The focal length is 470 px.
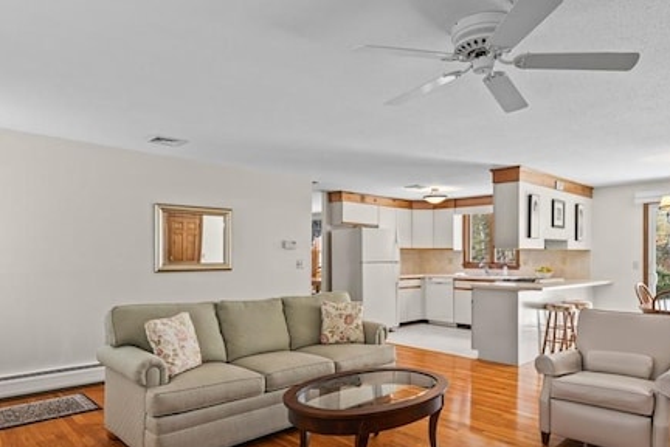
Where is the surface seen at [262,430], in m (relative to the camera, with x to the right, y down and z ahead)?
(-0.47, 1.38, 3.08)

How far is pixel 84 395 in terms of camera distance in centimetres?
426

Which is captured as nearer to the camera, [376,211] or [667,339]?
[667,339]

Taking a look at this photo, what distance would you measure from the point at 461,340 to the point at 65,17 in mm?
5979

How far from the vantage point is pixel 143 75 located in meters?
2.97

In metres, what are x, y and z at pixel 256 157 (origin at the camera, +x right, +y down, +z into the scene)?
(-0.82, -0.69, 5.18)

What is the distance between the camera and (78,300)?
4603 millimetres

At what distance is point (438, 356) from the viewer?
18.6ft

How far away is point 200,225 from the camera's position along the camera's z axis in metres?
5.41

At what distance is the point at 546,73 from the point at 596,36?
495mm

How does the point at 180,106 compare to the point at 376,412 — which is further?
the point at 180,106

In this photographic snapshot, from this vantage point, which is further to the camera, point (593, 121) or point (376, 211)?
point (376, 211)

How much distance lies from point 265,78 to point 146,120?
142cm

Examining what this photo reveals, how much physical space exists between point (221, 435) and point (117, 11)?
2.34m

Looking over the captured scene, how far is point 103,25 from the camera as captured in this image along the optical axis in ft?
7.80

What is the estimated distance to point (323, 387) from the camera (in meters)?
2.94

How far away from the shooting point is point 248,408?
300cm

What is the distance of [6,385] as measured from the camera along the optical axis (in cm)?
409

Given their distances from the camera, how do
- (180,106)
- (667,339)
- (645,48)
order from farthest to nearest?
(180,106) → (667,339) → (645,48)

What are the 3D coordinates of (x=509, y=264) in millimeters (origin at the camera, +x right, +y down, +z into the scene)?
(3000, 710, 7789)

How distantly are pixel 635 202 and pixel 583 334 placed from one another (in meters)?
4.20

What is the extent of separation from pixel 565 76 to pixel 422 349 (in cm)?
417

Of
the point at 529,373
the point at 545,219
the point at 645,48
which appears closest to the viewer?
the point at 645,48
